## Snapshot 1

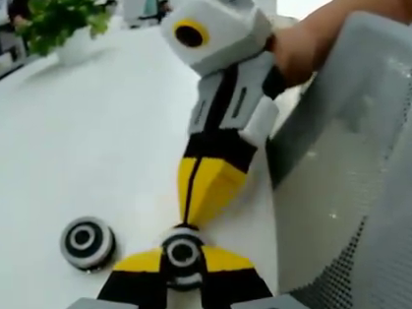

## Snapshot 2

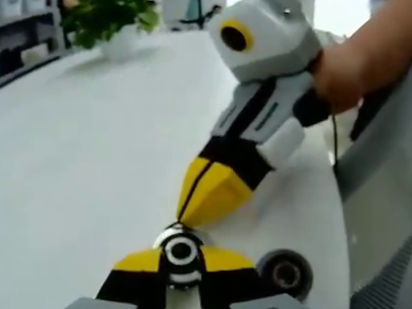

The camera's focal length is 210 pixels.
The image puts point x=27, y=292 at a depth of 8.9cm.
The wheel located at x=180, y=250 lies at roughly 12.3cm from the camera.
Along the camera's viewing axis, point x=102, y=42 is 60.2cm out.
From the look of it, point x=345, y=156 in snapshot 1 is 15.7cm from the camera.
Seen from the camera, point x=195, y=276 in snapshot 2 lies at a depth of 11.1cm.
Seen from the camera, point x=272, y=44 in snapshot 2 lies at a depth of 12.2cm.
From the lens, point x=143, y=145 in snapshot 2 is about 24.2cm away.
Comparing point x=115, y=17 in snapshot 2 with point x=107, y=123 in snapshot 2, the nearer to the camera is point x=107, y=123 in snapshot 2.
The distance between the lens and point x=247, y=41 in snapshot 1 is 12.8cm.
